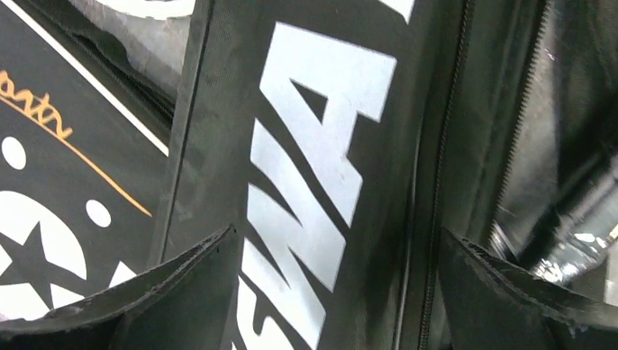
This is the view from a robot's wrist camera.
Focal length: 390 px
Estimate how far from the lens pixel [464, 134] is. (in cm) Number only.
12.9

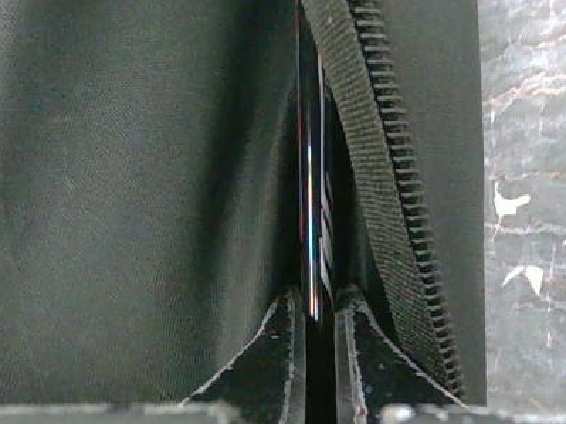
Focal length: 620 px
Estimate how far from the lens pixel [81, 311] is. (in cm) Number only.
11.4

